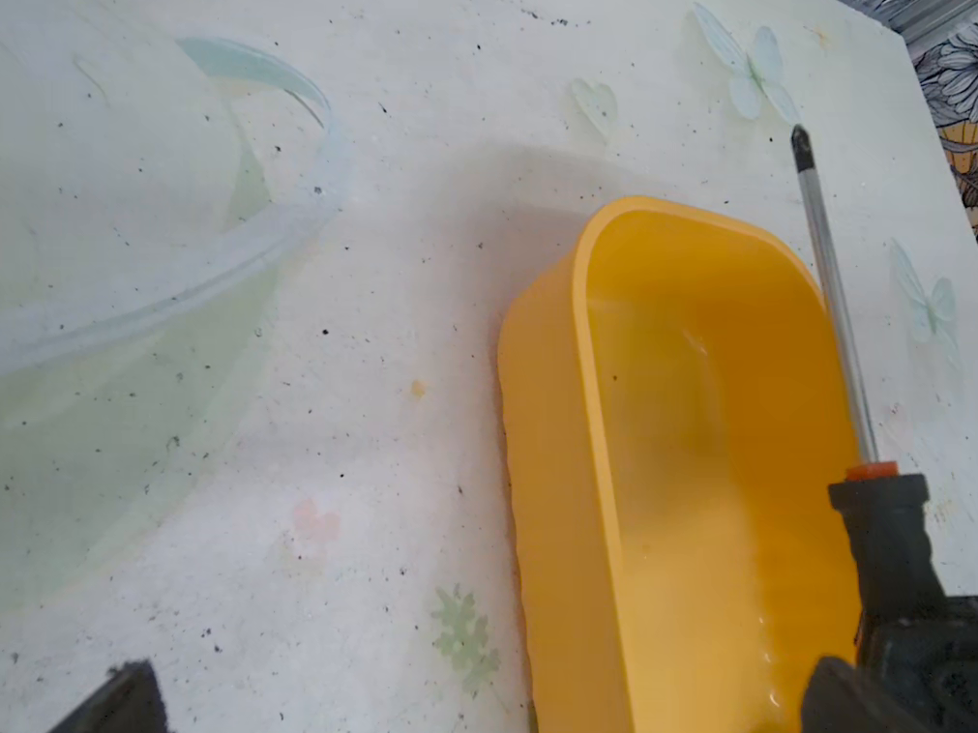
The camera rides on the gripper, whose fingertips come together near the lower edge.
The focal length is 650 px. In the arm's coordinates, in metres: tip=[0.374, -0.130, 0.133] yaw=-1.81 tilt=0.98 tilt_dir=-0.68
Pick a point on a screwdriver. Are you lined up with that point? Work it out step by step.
Screwdriver: at (881, 499)
Spot straight below the gripper: (259, 667)
Error right in the picture ≈ 0.138 m
Error up in the picture ≈ 0.040 m
Picture right, in the arm's axes = (cos(yaw), sin(yaw)) = (cos(-1.81), sin(-1.81)) = (-0.237, -0.972)
Picture up, in the arm's axes = (-sin(yaw), cos(yaw)) = (0.972, -0.237)
Move = error right × picture right + error up × picture up = 0.138 × (-0.237, -0.972) + 0.040 × (0.972, -0.237) = (0.006, -0.144) m
Target = tip + move = (0.374, -0.130) + (0.006, -0.144) = (0.380, -0.274) m
Distance to move = √(0.006² + (-0.144)²) = 0.144 m
Lined up (within 0.02 m)? 0.144 ≥ 0.02, so no
